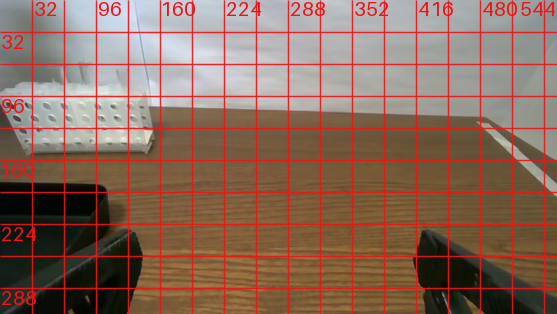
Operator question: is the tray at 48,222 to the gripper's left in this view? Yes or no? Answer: Yes.
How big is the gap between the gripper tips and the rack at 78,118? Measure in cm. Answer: Right now, the rack at 78,118 is 43.4 centimetres from the gripper tips.
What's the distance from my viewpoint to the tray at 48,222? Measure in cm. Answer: From the lens, the tray at 48,222 is about 31.3 centimetres away.
